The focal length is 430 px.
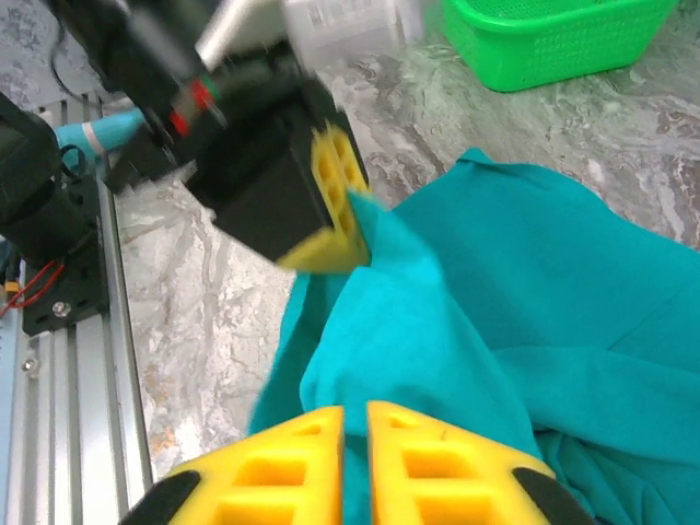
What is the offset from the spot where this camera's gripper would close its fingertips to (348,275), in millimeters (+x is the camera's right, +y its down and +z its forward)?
(-3, -30, 110)

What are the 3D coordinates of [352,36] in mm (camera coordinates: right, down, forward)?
(0, -67, 125)

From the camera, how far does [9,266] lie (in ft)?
1.335

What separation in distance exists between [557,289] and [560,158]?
0.545 feet

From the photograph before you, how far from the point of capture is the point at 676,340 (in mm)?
293

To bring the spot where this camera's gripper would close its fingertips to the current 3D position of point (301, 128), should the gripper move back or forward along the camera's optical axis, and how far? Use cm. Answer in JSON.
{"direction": "forward", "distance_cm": 7.0}

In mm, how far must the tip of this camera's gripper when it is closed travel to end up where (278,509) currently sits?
36

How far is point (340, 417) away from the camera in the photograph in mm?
84

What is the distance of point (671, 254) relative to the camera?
1.092 feet

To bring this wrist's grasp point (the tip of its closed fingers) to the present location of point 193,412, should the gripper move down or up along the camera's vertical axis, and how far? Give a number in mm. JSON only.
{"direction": "down", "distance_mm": 74}

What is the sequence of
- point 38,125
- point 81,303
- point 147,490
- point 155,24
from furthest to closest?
point 81,303, point 38,125, point 147,490, point 155,24

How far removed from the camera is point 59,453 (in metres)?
0.301

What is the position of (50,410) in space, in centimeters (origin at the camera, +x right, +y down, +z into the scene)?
(-22.9, 11.3, 32.2)

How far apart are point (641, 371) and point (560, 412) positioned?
0.068 metres

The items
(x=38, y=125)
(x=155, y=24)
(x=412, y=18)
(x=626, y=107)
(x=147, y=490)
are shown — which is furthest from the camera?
(x=626, y=107)

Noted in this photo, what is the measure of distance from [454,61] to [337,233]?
0.478 metres

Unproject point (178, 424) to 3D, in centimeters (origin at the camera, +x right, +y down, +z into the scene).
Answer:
(-12.4, 11.6, 30.4)

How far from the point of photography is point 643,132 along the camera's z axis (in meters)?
0.433

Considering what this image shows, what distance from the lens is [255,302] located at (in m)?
0.360

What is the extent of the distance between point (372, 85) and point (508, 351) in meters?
0.400

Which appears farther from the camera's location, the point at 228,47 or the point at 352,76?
the point at 352,76

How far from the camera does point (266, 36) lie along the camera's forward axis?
160mm

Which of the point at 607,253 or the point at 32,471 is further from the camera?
the point at 607,253

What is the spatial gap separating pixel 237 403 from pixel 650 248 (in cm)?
34.3

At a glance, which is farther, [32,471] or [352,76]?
[352,76]

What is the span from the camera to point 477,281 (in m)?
0.342

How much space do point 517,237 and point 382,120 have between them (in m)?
0.223
